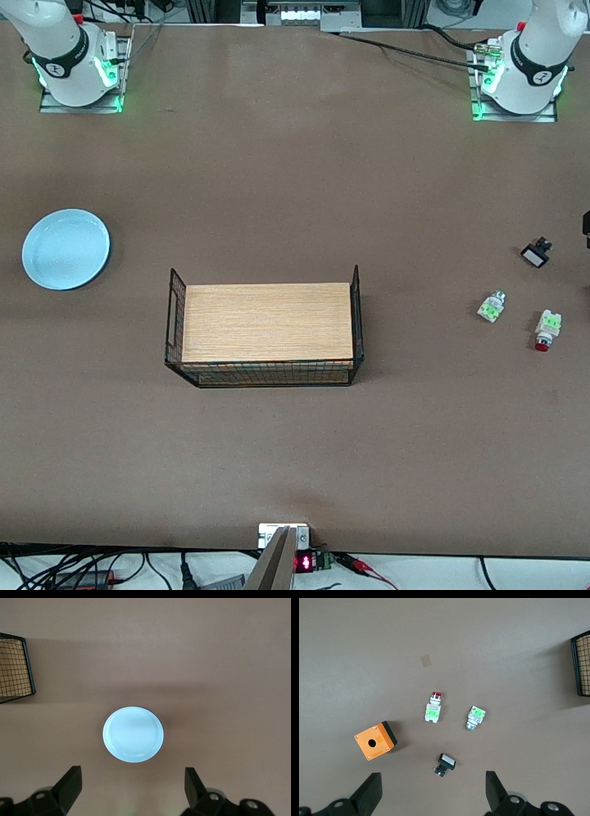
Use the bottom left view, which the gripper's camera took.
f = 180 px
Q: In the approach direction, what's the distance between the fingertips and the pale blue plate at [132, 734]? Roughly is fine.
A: Estimated 389 mm.
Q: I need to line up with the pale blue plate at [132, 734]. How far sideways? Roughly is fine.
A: Should be 29 mm left.
